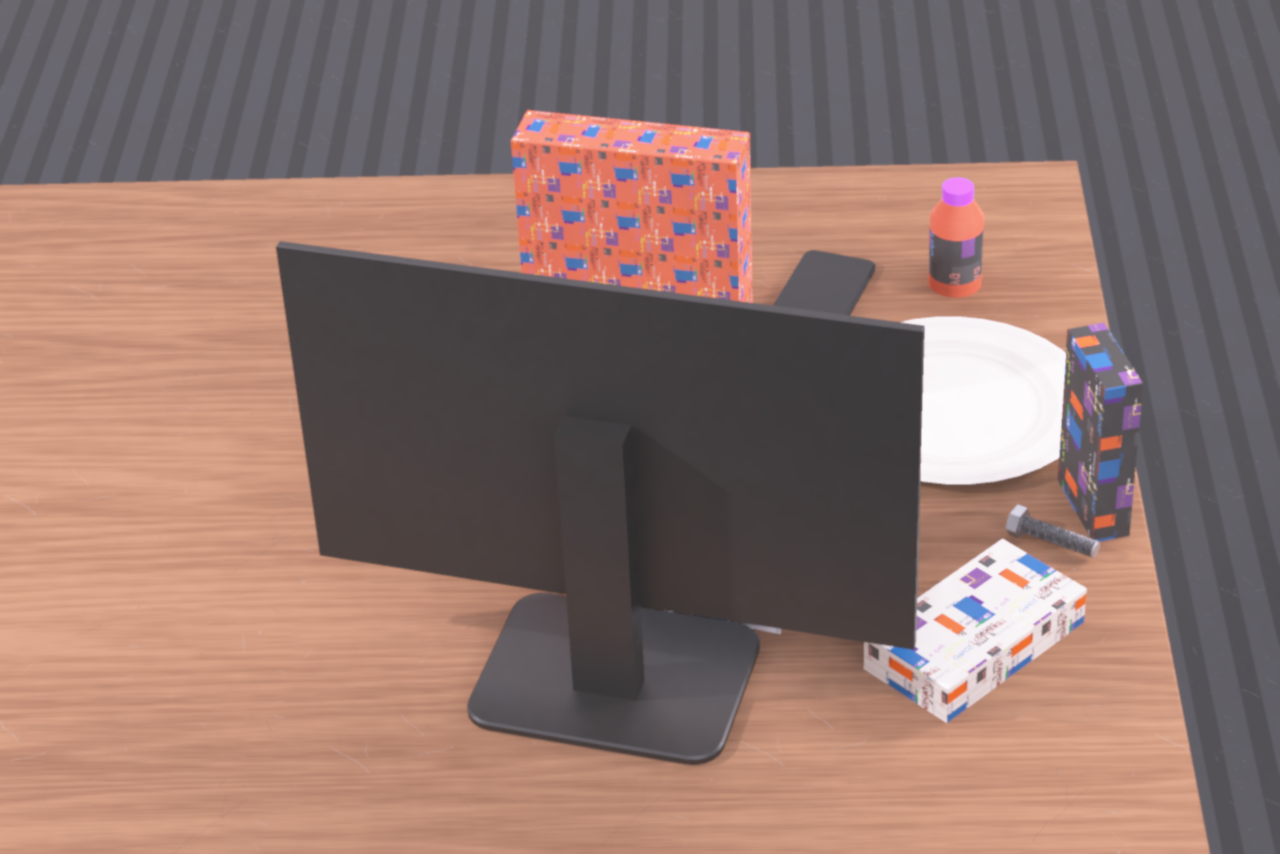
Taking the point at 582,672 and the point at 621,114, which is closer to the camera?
the point at 582,672

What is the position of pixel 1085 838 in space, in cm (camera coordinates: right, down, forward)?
(34.9, 32.2, 220.0)

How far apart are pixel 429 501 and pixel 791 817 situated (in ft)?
1.277

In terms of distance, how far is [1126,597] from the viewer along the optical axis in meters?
2.422

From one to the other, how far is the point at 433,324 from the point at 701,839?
0.457 m

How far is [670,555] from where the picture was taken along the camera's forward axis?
2.256 metres

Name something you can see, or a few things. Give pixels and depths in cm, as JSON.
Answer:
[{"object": "monitor", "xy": [612, 478], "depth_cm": 218.7}]

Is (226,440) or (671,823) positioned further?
(226,440)

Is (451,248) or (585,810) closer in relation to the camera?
(585,810)

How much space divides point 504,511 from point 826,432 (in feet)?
0.971

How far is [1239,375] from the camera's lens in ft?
12.498

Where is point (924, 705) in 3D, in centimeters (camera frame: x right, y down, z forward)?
(23.5, 23.0, 231.9)

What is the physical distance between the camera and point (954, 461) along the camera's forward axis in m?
2.566

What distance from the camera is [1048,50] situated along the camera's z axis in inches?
177.60

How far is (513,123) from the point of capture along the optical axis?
14.430 ft

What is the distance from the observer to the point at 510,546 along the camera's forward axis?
2.299 meters

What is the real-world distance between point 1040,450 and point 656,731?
49.8 cm

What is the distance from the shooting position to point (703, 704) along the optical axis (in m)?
2.322
